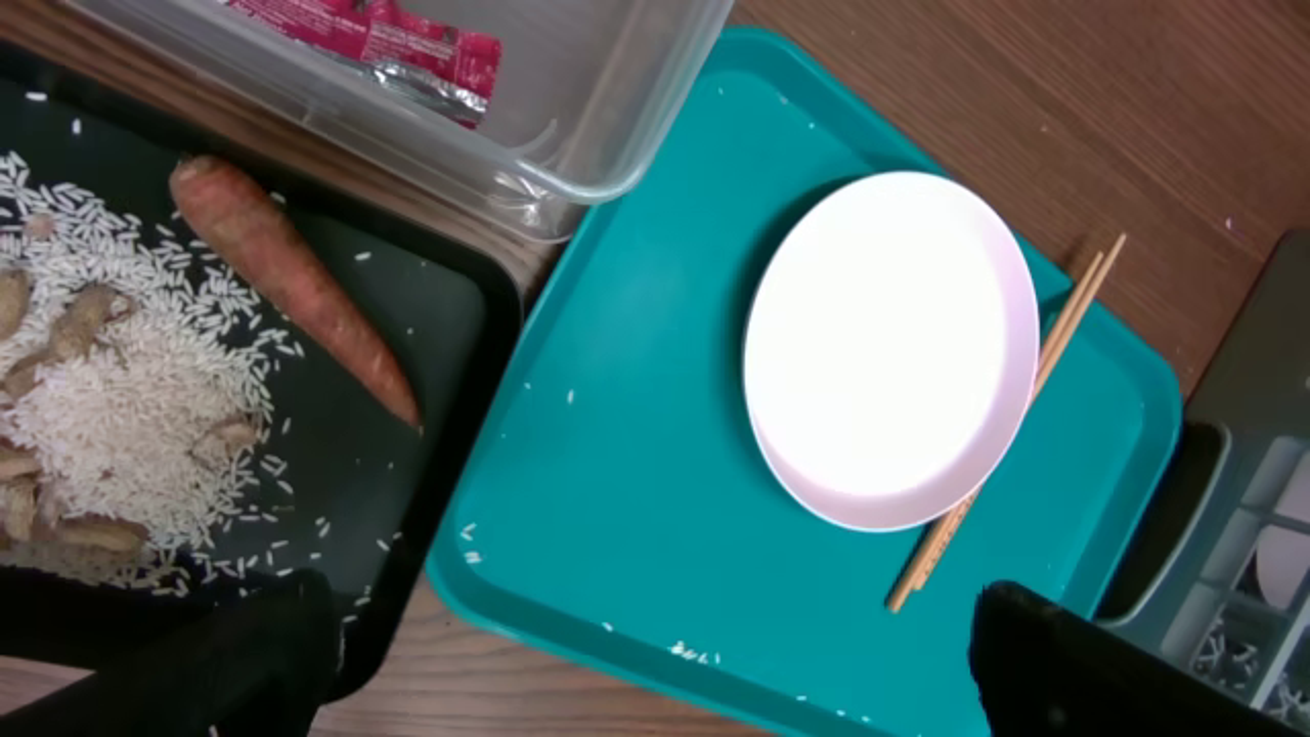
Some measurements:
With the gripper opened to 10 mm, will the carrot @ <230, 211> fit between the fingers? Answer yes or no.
no
